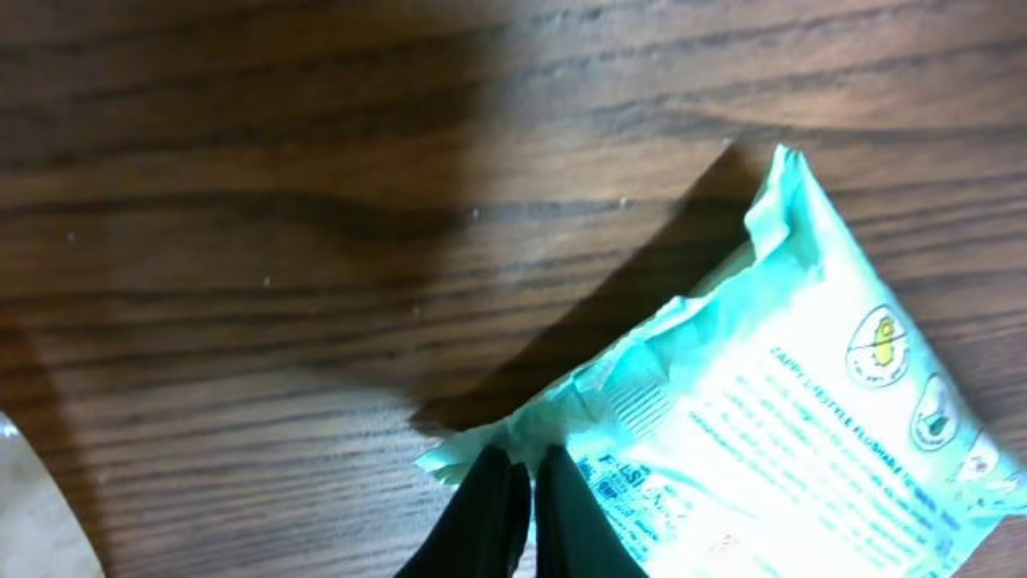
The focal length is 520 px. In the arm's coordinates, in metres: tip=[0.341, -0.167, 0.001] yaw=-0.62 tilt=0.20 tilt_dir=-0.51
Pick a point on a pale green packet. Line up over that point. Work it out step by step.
Pale green packet: pixel (787, 455)
Spot straight below the gripper: (500, 438)
Offset right in the image ≈ 0.044 m
Offset up in the image ≈ 0.011 m (as if seen from straight overhead; perspective puts the point's pixel below the landing spot)
Image right, in the arm's axes = (cos(yaw), sin(yaw)) = (cos(-0.62), sin(-0.62)) = (0.814, -0.581)
Image up, in the arm's axes = (-sin(yaw), cos(yaw)) = (0.581, 0.814)
Move = offset right · image right + offset up · image up = 0.044 · (0.814, -0.581) + 0.011 · (0.581, 0.814) = (0.042, -0.017) m
Goal = tip + move = (0.341, -0.167) + (0.042, -0.017) = (0.383, -0.184) m
Length of the move = √(0.042² + (-0.017)²) = 0.045 m
Lined up before moving (within 0.02 m)? 0.045 ≥ 0.02, so no
